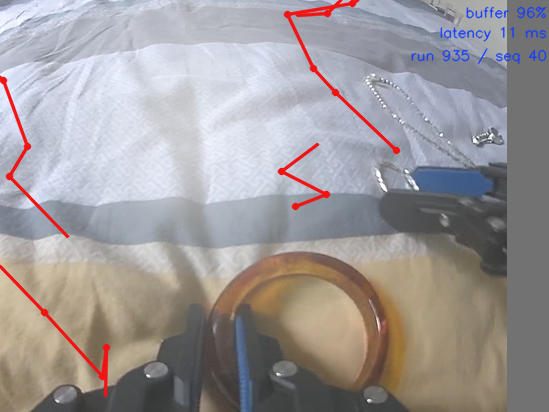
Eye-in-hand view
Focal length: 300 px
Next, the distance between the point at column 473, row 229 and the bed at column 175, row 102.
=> roughly 18.2 centimeters
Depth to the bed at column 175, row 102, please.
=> I'd say 18.4 centimeters.
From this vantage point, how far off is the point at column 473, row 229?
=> Looks like 9.8 centimeters.
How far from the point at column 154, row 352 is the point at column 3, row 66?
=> My estimate is 35.9 centimeters.
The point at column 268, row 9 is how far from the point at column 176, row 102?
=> Straight line: 28.4 centimeters.
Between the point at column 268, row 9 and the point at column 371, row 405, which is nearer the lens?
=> The point at column 371, row 405 is in front.
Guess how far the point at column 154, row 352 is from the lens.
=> Its depth is about 9.5 centimeters.
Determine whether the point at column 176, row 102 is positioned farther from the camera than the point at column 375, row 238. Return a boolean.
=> true
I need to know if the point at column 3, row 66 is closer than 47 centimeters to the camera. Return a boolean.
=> true
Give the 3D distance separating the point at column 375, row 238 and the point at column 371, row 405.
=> 9.5 centimeters
